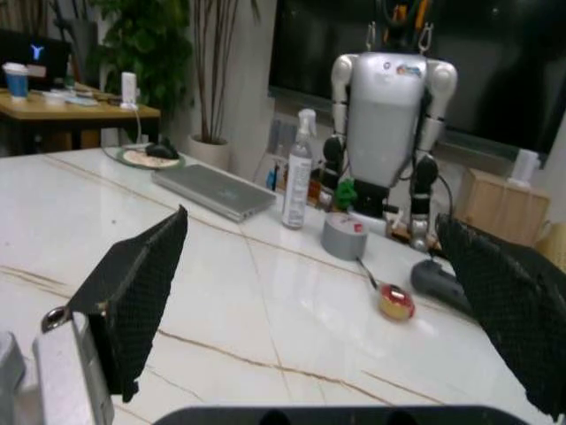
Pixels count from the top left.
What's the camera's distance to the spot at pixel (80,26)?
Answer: around 2791mm
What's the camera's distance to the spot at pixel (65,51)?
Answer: around 1782mm
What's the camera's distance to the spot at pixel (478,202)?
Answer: around 1787mm
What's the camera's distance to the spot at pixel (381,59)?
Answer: around 811mm
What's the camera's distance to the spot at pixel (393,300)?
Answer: around 487mm
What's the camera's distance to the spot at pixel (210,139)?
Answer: around 2828mm
